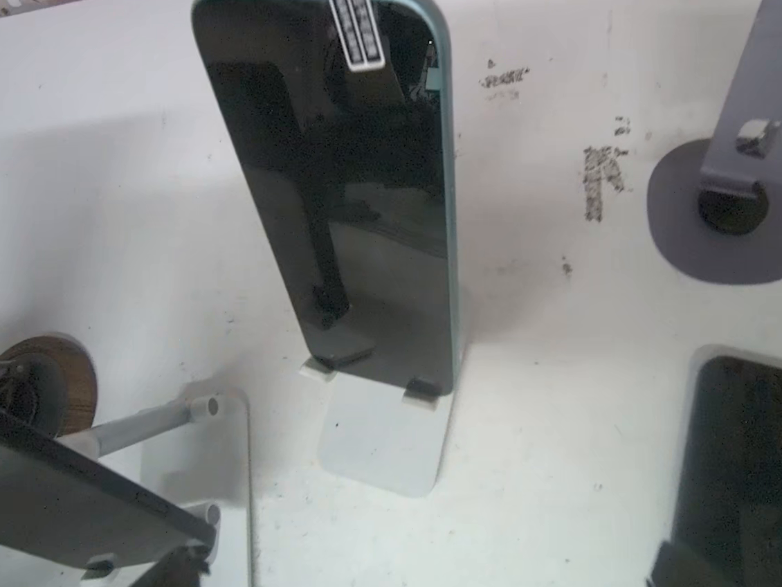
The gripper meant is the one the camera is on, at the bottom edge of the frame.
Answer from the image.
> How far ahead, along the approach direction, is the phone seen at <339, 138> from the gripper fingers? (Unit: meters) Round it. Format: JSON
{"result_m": 0.08}
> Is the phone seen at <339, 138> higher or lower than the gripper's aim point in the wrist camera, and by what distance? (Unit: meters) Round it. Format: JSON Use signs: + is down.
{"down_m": -0.07}
